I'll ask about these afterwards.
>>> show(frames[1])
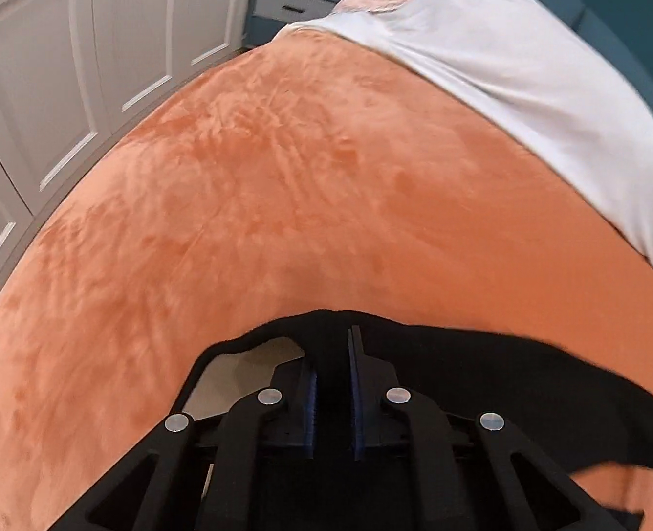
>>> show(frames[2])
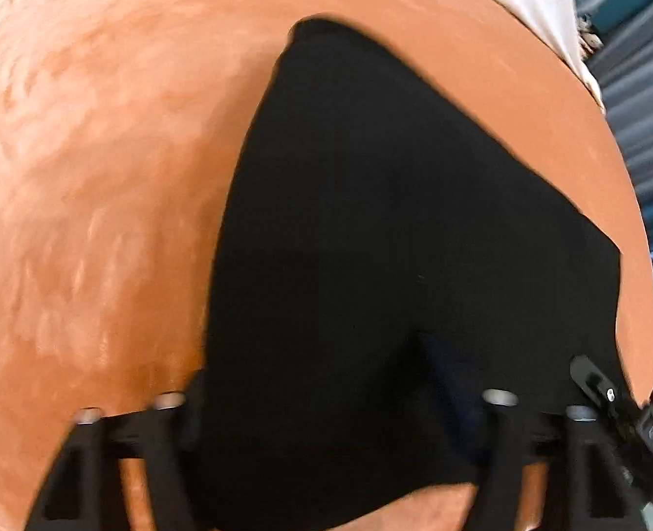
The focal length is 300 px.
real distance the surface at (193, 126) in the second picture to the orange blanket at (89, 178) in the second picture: 6.7 cm
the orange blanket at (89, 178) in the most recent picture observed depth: 12.1 cm
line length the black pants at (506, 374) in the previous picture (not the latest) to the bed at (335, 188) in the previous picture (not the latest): 26.3 cm
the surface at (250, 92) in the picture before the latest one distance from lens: 39.2 cm
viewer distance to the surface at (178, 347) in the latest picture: 12.3 cm
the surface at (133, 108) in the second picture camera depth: 13.6 cm
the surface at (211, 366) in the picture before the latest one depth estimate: 21.5 cm
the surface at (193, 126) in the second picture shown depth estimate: 14.8 cm
